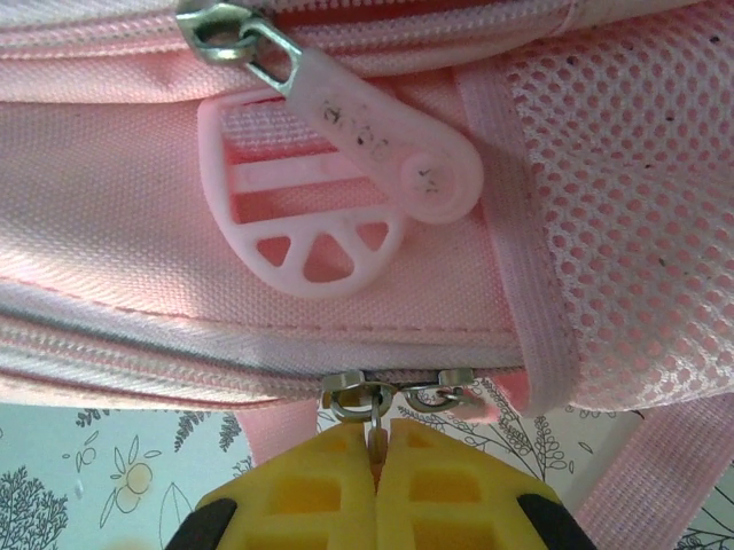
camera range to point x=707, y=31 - 8 cm
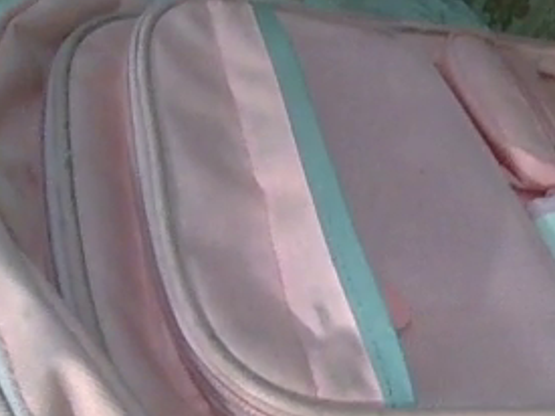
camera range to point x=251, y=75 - 30 cm
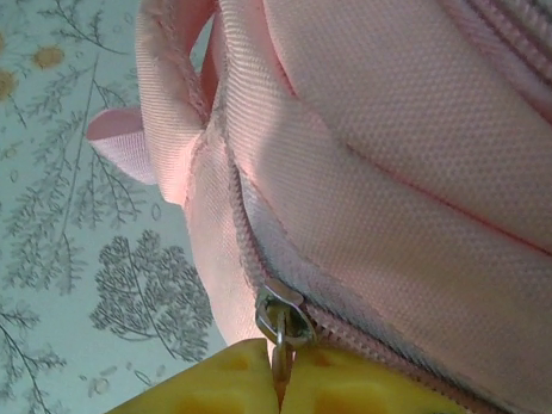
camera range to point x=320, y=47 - 8 cm
